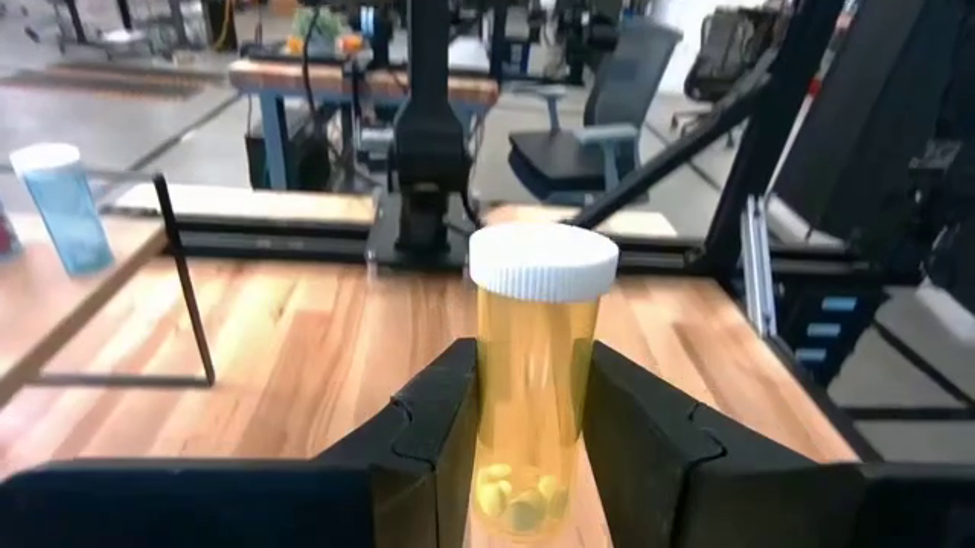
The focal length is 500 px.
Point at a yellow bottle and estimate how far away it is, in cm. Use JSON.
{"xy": [532, 387], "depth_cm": 9.0}
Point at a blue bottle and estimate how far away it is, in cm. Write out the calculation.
Position in the image: (63, 204)
Opposite edges: (40, 143), (84, 275)
Apparent span = sqrt((84 - 40)^2 + (275 - 143)^2) = 139 px
True span ≈ 6.9 cm
Distance = focal length * true span / apparent span = 500 * 6.9 / 139 = 24.8 cm
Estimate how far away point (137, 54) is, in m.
4.594
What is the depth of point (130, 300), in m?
0.472
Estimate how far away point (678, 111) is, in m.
4.429
